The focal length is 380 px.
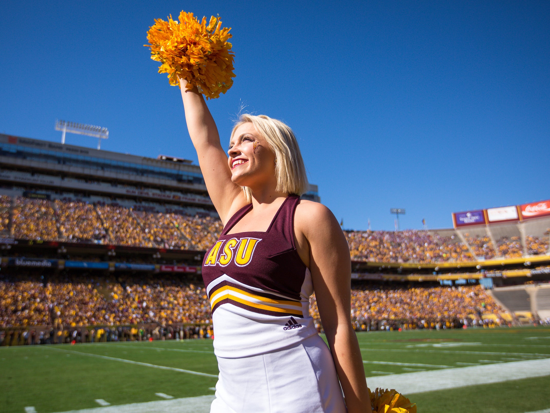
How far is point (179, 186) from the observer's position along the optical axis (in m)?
46.3

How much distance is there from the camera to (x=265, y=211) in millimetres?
1475

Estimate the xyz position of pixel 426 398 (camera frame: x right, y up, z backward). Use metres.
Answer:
(1.92, -2.43, -4.92)

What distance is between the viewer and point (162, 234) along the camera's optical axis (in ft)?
118

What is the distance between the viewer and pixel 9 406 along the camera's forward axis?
5.28m

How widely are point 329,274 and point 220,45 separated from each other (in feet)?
4.23

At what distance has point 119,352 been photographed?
591 inches

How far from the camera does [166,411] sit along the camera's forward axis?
4.43 metres

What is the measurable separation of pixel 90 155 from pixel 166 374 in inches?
1572

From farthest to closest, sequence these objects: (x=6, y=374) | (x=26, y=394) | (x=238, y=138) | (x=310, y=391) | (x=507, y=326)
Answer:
(x=507, y=326) → (x=6, y=374) → (x=26, y=394) → (x=238, y=138) → (x=310, y=391)

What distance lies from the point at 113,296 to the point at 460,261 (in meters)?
37.0

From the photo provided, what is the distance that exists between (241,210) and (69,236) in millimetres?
32645

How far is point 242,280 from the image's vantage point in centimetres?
125

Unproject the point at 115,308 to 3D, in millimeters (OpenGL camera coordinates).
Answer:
(-10987, -7025, -26045)

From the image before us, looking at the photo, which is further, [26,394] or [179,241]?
[179,241]

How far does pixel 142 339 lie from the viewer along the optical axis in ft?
80.8

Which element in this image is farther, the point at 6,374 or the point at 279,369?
the point at 6,374

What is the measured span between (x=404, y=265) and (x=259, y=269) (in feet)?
147

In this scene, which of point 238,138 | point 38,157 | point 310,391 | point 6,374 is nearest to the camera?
point 310,391

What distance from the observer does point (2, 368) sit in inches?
382

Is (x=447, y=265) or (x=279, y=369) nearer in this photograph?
(x=279, y=369)

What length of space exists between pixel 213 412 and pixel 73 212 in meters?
36.6

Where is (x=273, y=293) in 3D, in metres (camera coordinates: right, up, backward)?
(0.00, -0.27, -1.21)
